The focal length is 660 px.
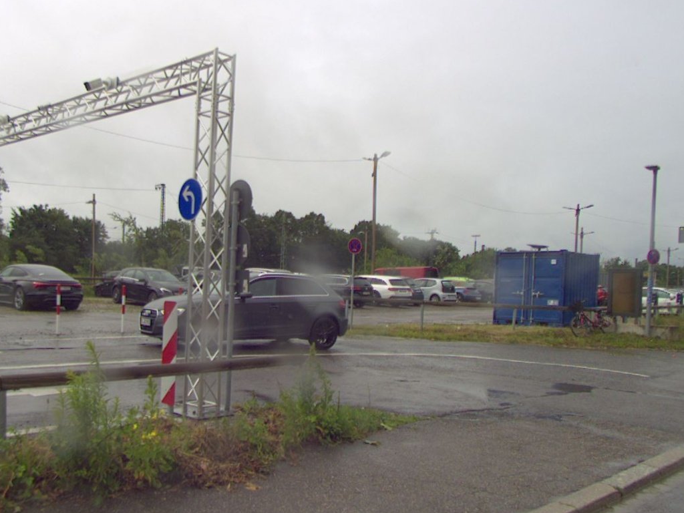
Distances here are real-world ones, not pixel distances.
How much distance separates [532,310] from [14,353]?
638 inches

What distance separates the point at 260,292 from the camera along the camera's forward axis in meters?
13.0

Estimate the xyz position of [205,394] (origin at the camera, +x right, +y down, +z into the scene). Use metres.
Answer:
(-1.57, 1.53, 7.43)

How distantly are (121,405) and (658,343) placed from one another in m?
15.8

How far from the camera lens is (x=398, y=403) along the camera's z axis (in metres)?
8.11

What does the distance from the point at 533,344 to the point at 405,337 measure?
3450 millimetres

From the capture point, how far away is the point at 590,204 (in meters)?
63.0

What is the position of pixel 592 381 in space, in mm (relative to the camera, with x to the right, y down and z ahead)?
(4036, 1997, 11748)

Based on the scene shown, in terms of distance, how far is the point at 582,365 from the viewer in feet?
44.6

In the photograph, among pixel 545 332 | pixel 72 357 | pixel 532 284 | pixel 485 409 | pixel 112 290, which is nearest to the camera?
pixel 485 409

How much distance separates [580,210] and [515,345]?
164 ft

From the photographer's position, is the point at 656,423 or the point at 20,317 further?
the point at 20,317

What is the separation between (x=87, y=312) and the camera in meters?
19.4

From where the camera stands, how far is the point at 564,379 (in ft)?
38.6

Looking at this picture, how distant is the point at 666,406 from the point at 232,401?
233 inches

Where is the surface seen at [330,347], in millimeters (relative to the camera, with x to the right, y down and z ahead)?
(-266, 1715, 13192)

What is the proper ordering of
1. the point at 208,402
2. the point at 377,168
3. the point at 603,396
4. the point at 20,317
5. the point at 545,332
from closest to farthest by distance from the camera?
the point at 208,402, the point at 603,396, the point at 20,317, the point at 545,332, the point at 377,168

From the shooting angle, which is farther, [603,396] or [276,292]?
[276,292]

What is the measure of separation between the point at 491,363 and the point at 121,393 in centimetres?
779

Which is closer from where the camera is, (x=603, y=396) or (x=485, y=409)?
(x=485, y=409)

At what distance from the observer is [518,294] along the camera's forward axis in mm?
23164

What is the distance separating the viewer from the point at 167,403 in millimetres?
6509

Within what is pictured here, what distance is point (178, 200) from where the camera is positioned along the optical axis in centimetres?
680
